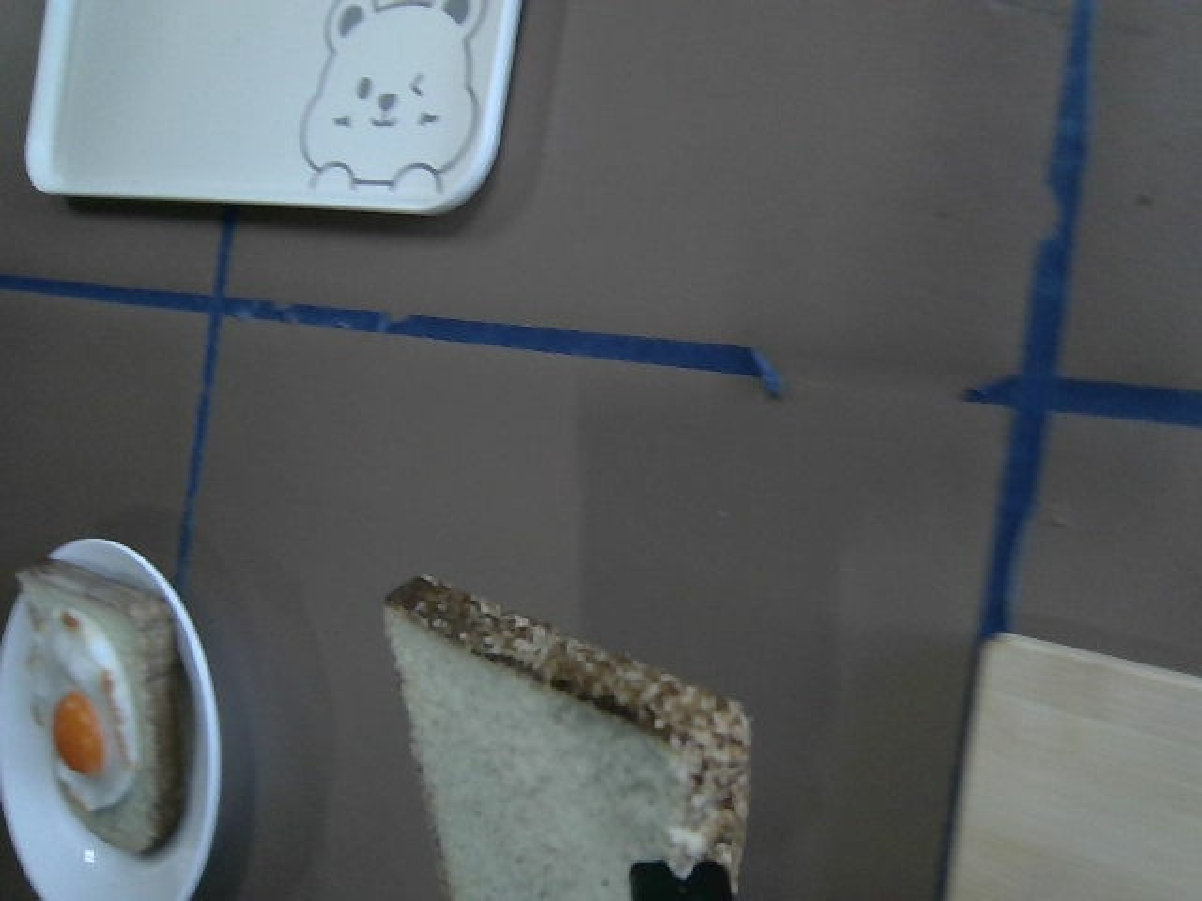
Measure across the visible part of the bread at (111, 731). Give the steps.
True size ≈ 13.8 cm
Edges: (93, 573), (126, 849)
Size in pixels = √((126 − 93)² + (849 − 573)²) = 278 px
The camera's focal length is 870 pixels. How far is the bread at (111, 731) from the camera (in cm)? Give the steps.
Depth = focal length × true size ÷ size in pixels = 870 × 13.8 ÷ 278 = 43.2 cm
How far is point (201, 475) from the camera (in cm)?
45.9
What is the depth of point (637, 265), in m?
0.33
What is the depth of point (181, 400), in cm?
47.4
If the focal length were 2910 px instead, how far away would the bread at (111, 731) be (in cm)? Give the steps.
Depth = focal length × true size ÷ size in pixels = 2910 × 13.8 ÷ 278 = 144.5 cm
